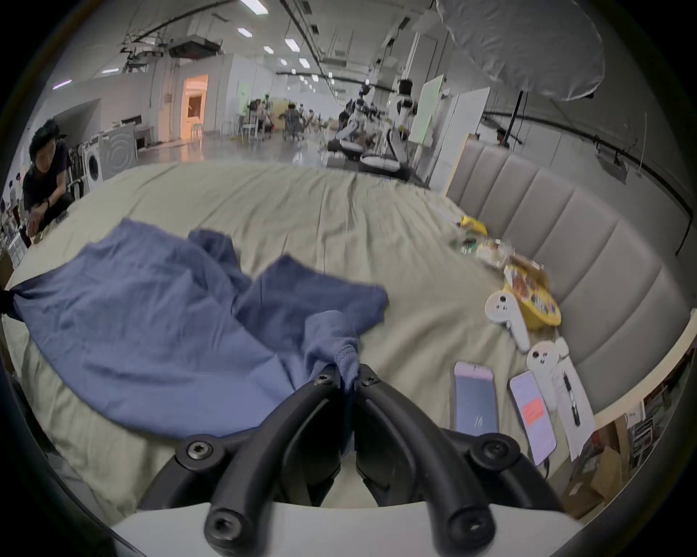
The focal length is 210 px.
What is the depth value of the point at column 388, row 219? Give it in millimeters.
It's about 542 mm away.

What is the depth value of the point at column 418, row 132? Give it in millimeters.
It's about 2842 mm away.

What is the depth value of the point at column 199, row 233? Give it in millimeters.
It's about 300 mm away.

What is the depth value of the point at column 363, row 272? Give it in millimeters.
It's about 350 mm away.

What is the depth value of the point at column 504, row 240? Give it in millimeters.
It's about 569 mm away.

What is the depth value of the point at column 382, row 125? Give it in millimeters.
It's about 2195 mm away.

